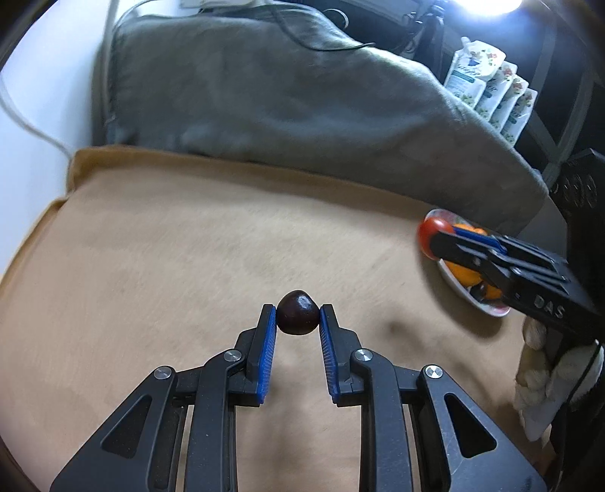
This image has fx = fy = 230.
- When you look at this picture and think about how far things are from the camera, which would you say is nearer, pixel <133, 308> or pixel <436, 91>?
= pixel <133, 308>
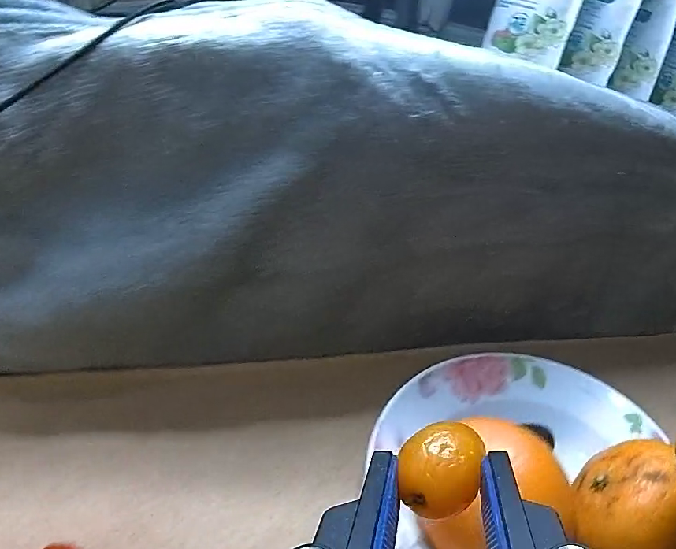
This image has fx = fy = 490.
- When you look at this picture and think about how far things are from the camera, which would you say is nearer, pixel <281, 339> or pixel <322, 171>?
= pixel <322, 171>
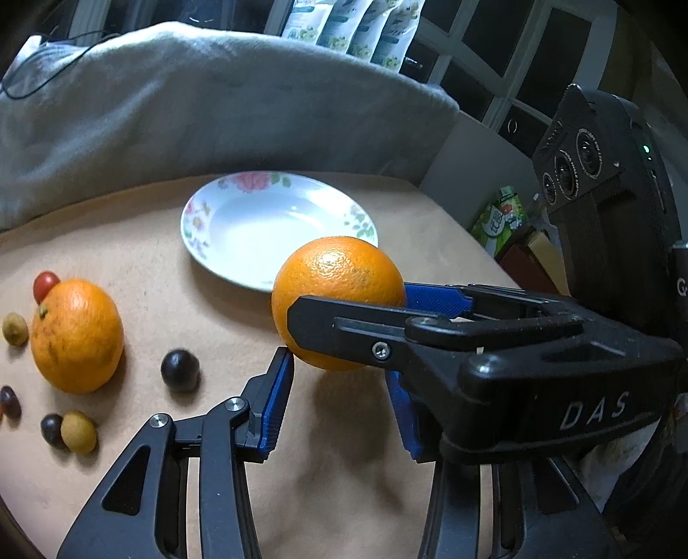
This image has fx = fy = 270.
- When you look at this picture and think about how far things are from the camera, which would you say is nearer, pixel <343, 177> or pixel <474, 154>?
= pixel <343, 177>
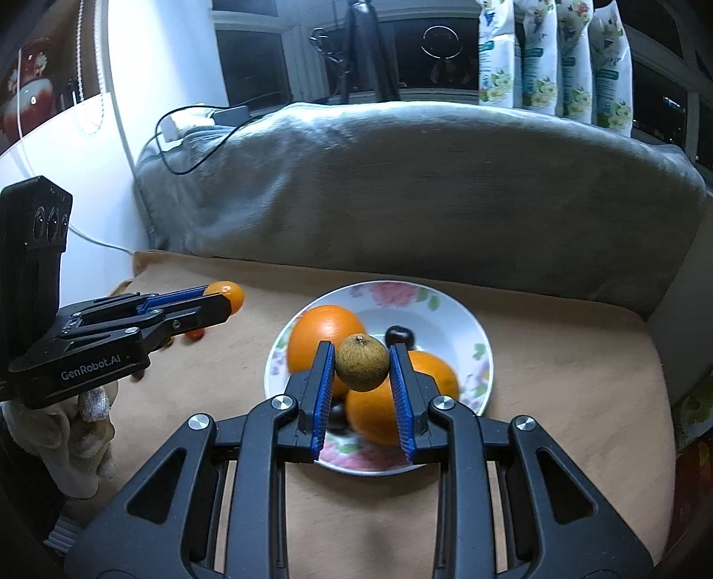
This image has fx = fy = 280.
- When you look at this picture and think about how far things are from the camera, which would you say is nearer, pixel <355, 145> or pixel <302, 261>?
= pixel <355, 145>
